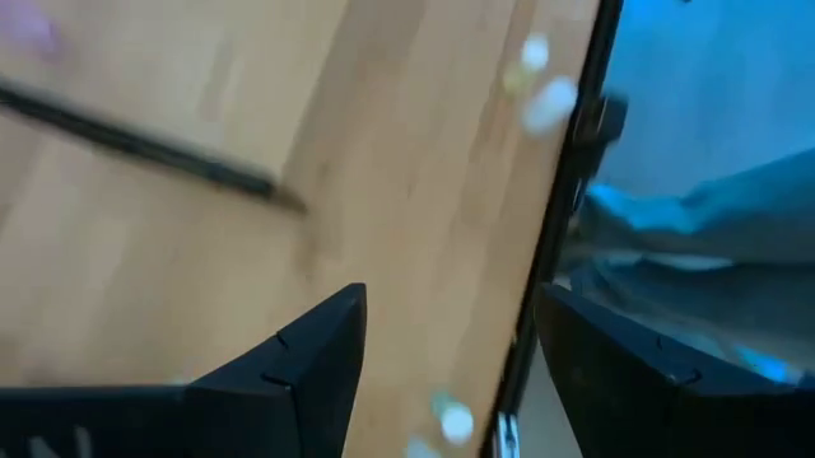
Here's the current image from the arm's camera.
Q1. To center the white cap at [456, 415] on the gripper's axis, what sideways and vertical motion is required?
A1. 27 mm right and 205 mm down.

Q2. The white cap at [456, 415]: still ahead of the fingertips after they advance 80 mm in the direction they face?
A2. Yes.

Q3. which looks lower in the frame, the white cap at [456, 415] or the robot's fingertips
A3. The white cap at [456, 415].

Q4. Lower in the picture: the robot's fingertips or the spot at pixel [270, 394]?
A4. The spot at pixel [270, 394].

